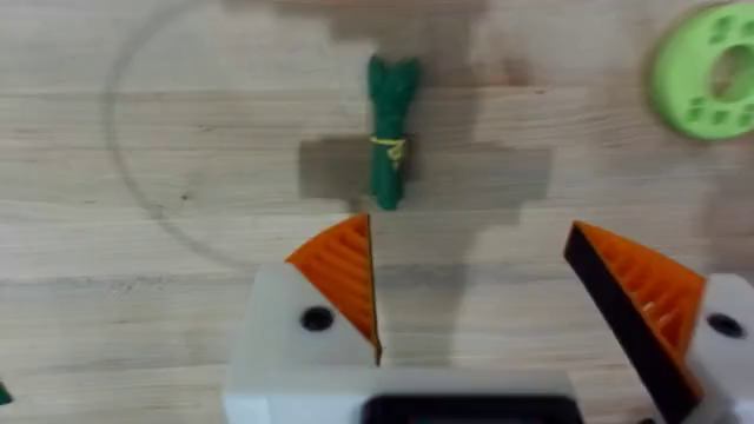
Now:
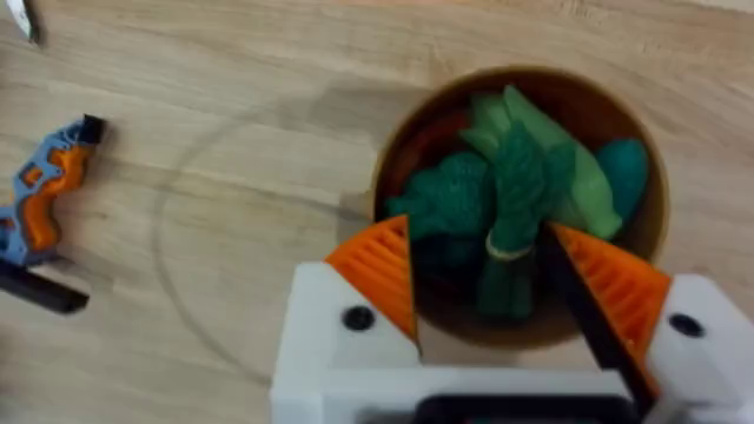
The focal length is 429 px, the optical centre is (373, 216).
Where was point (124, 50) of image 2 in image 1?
out of view
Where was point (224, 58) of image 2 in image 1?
out of view
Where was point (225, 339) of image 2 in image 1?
[65, 55]
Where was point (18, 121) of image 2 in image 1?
out of view
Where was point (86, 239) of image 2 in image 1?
out of view
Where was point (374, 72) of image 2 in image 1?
out of view
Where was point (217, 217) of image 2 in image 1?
out of view
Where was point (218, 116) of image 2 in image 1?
out of view
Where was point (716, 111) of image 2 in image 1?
out of view
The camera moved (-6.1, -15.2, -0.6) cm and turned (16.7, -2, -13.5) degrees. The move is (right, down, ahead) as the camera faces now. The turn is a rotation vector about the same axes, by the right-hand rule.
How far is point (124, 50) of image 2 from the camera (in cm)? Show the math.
Same point in image 1: out of view, so can't triangulate
Estimated depth ≈ 29.9 cm
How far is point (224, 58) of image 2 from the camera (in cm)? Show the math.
Same point in image 1: out of view, so can't triangulate
Estimated depth ≈ 29.7 cm
